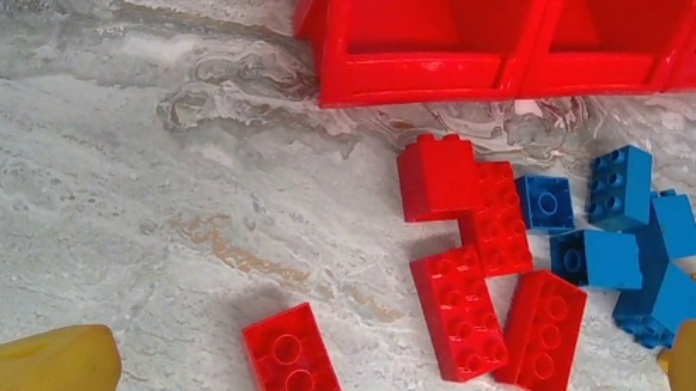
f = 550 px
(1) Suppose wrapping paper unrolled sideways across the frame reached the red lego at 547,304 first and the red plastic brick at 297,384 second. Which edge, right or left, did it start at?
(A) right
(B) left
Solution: A
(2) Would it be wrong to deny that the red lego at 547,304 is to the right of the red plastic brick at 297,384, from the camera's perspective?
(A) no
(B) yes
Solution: B
